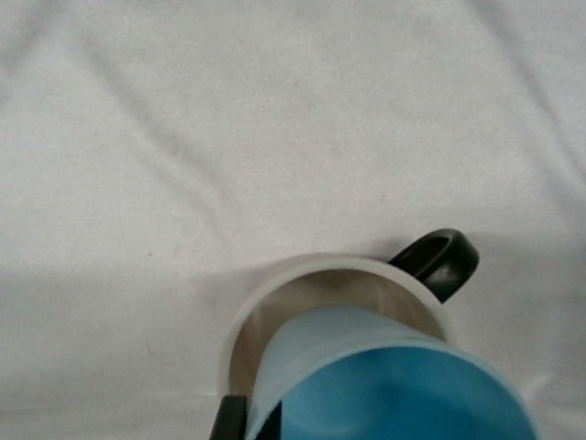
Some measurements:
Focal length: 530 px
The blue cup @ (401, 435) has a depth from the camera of 0.194 meters.
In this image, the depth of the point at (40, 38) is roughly 0.279 meters.
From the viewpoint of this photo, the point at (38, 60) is 0.279 meters away.
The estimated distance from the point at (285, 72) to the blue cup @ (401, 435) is 0.187 meters.
